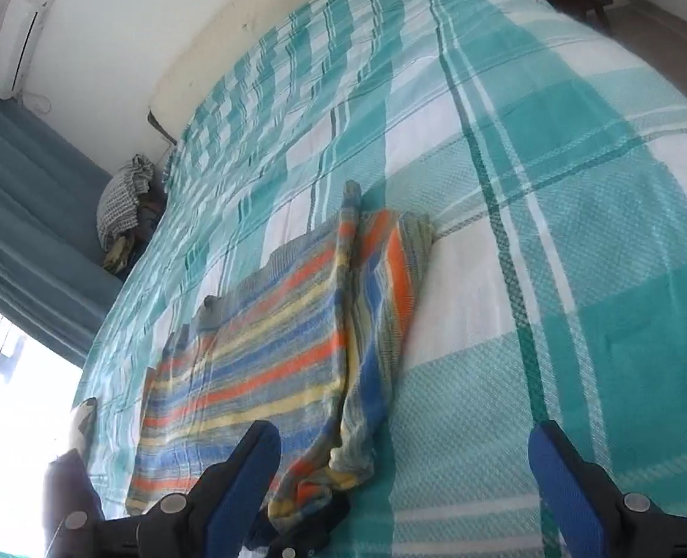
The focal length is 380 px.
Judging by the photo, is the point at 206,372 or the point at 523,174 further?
the point at 206,372

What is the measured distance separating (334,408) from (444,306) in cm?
8.2

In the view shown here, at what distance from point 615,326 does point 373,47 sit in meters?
0.848

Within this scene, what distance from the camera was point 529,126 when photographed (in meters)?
0.202

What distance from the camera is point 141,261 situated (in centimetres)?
150.6

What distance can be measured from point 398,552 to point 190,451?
25.0 cm

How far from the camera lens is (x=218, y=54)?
143.3 cm

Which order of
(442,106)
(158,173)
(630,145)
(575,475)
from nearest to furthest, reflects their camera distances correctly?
(575,475), (630,145), (442,106), (158,173)

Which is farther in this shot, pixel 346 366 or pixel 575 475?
pixel 346 366

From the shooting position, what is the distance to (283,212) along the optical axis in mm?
417

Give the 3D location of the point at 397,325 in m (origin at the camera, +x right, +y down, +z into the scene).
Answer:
(0.028, 0.024, 0.193)

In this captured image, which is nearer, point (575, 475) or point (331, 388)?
point (575, 475)

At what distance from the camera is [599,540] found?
4.8cm

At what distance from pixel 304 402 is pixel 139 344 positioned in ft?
1.917

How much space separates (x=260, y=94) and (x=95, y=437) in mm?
1181

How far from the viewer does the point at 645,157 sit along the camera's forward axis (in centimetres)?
13.3

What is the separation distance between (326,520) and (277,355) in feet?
0.450

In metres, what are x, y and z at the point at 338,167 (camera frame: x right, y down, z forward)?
(-0.007, -0.113, 0.372)

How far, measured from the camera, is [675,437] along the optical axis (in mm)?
78

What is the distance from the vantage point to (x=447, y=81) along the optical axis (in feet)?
1.015

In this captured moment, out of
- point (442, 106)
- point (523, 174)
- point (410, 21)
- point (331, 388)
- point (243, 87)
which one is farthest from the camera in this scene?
point (243, 87)

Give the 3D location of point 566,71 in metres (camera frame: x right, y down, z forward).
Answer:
(0.151, -0.158, 0.207)

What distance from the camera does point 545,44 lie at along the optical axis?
24.7 cm
